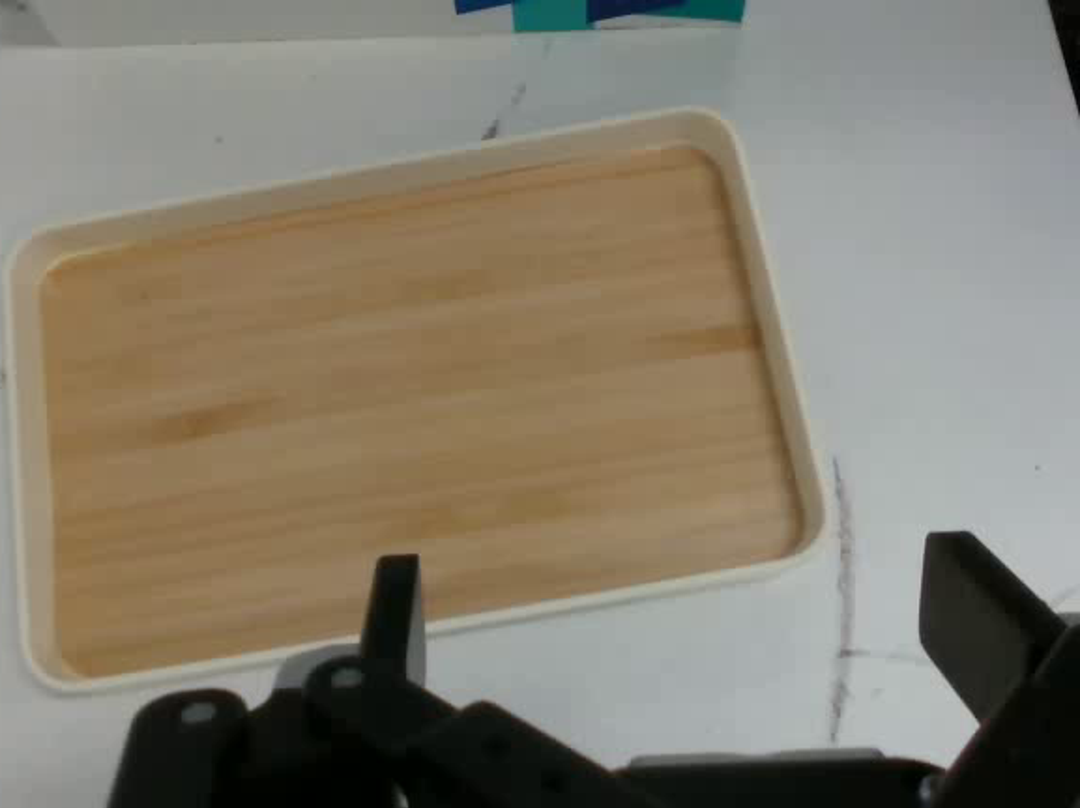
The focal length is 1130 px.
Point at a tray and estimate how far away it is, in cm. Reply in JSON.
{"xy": [405, 403], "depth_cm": 44.3}
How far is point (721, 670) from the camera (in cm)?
40.9
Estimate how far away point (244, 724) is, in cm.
13.2
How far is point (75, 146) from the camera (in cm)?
49.2
